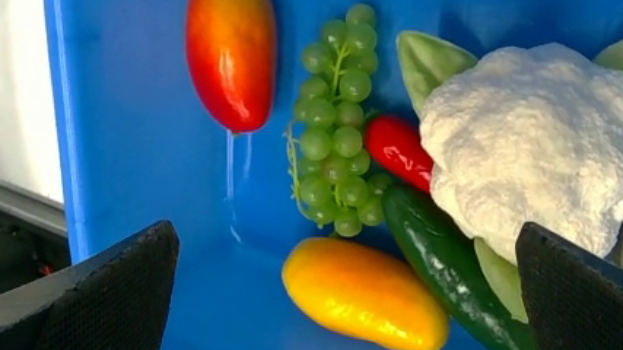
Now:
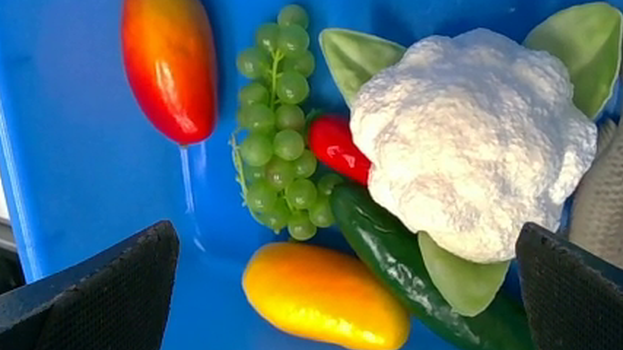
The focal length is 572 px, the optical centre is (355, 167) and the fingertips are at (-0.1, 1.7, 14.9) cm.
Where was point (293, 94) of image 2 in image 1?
[357, 92]
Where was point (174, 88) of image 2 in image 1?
[234, 76]
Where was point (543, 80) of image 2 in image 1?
[619, 99]
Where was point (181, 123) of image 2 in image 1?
[238, 111]
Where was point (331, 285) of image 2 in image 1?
[374, 283]
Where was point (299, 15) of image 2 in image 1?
[368, 14]
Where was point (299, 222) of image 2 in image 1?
[346, 219]
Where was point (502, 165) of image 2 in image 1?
[576, 179]
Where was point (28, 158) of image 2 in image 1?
[88, 135]
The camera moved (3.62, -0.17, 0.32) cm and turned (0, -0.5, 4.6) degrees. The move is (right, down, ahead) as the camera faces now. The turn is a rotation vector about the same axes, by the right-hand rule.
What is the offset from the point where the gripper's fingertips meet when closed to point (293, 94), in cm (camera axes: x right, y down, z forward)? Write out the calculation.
In image 1: (357, 92)
Lens distortion: small
Corrected for the turn = (357, 92) rotated by (0, 0.5, -4.6) degrees = (356, 92)
Shift in x = 356 - 293 = 63 px
Pixels from centre = 356 - 355 = 1 px
Depth = (focal length * move right - pixels from centre * move ahead) / shift = (572 * 3.62 - 1 * 0.32) / 63 = (2070.64 - 0.32) / 63 = 2070.32 / 63 = 32.9 cm
Right of the camera = (x - centre x) * depth / focal length = (293 - 355) * 32.9 / 572 = -3.6 cm
Down from the camera = (y - centre y) * depth / focal length = (94 - 167) * 32.9 / 572 = -4.2 cm
Offset = (right, down, depth) - fingertips = (-3.6, -4.2, 32.9) - (-0.1, 1.7, 14.9) = (-3.5, -5.9, 18.0) cm
Would the fingertips close on that exact spot? no
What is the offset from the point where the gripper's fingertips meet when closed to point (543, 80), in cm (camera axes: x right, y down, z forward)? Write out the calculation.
In image 1: (619, 99)
Lens distortion: small
Corrected for the turn = (619, 99) rotated by (0, 0.5, -4.6) degrees = (619, 77)
Shift in x = 619 - 543 = 76 px
Pixels from centre = 619 - 355 = 264 px
Depth = (focal length * move right - pixels from centre * move ahead) / shift = (572 * 3.62 - 264 * 0.32) / 76 = (2070.64 - 84.48) / 76 = 1986.16 / 76 = 26.1 cm
Right of the camera = (x - centre x) * depth / focal length = (543 - 355) * 26.1 / 572 = 8.6 cm
Down from the camera = (y - centre y) * depth / focal length = (80 - 167) * 26.1 / 572 = -4.0 cm
Offset = (right, down, depth) - fingertips = (8.6, -4.0, 26.1) - (-0.1, 1.7, 14.9) = (8.7, -5.7, 11.2) cm
Would the fingertips close on that exact spot? no
